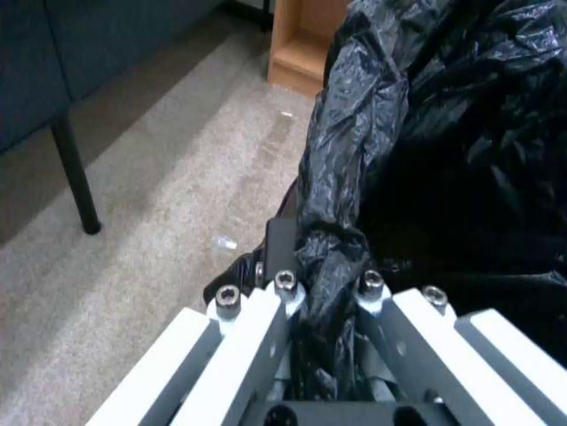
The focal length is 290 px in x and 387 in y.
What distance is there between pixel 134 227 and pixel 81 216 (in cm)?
8.3

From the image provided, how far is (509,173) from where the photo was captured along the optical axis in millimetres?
181

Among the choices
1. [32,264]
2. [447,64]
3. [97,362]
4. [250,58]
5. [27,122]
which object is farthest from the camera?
[250,58]

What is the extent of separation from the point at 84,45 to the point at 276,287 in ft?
1.424

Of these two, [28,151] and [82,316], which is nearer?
[82,316]

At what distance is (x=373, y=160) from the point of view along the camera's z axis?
12.4 centimetres

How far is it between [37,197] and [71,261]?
14.7 cm

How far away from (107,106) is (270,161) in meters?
0.431

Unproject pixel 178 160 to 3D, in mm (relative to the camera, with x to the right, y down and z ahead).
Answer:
(-236, -88, 659)

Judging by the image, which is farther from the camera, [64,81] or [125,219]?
[125,219]

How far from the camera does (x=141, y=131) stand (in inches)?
27.43

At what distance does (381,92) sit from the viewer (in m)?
0.134

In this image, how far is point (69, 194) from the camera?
1.826ft

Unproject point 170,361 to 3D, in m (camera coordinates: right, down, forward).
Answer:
(-0.027, 0.027, 0.071)

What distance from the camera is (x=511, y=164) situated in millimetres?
179

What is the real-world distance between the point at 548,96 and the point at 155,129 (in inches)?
28.50

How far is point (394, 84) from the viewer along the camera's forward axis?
136 millimetres

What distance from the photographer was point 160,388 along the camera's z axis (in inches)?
2.55

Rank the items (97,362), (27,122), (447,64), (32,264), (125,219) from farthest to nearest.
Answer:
(125,219), (32,264), (97,362), (27,122), (447,64)

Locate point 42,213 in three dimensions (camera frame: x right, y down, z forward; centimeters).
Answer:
(-43.5, 0.1, 52.4)

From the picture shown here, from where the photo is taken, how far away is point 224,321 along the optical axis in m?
0.091

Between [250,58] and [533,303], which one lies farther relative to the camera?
[250,58]

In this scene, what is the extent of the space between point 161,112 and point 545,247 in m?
0.774
